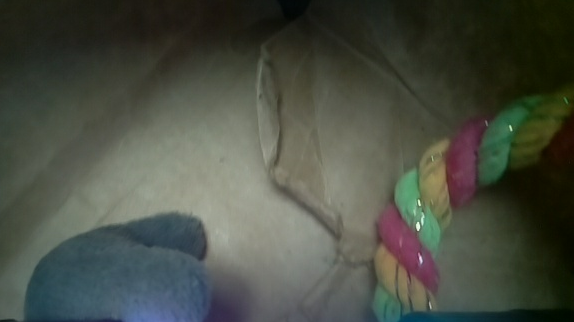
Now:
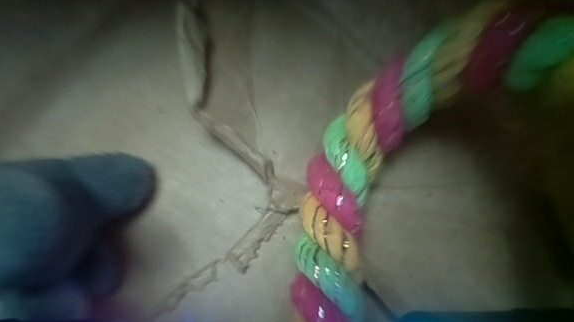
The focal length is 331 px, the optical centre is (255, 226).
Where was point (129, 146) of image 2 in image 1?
[193, 197]
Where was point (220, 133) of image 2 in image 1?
[292, 188]
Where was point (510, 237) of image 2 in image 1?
[553, 279]
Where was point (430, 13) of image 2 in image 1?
[487, 70]
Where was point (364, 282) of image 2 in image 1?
out of view
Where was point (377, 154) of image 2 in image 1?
[449, 212]
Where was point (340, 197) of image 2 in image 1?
[420, 256]
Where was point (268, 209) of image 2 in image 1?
[336, 261]
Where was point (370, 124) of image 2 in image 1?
[445, 185]
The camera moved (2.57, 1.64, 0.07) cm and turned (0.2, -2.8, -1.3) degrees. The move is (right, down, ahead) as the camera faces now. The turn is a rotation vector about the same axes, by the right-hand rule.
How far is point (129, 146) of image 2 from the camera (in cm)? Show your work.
In image 1: (193, 197)
Lens distortion: small
With the camera's turn undone = (193, 197) rotated by (-0.2, 2.8, 1.3) degrees = (210, 197)
Shift in x = 210 - 129 = 81 px
Pixels from centre = 210 - 255 = -45 px
Depth = (focal length * move right - pixels from centre * move ahead) / shift = (331 * 2.57 - (-45) * 0.07) / 81 = (850.67 - (-3.15)) / 81 = 853.82 / 81 = 10.5 cm
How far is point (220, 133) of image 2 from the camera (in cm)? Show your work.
In image 1: (292, 188)
Lens distortion: small
With the camera's turn undone = (292, 188) rotated by (-0.2, 2.8, 1.3) degrees = (309, 190)
Shift in x = 309 - 220 = 89 px
Pixels from centre = 309 - 255 = 54 px
Depth = (focal length * move right - pixels from centre * move ahead) / shift = (331 * 2.57 - 54 * 0.07) / 89 = (850.67 - 3.78) / 89 = 846.89 / 89 = 9.5 cm
